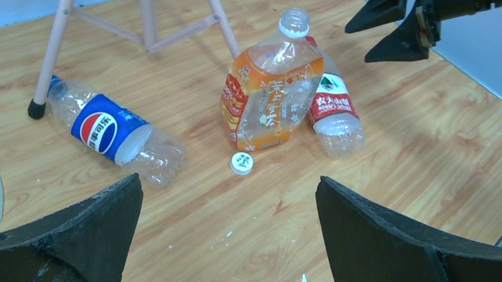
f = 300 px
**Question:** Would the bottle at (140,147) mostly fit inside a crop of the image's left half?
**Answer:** yes

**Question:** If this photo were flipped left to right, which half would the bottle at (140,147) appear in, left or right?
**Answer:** right

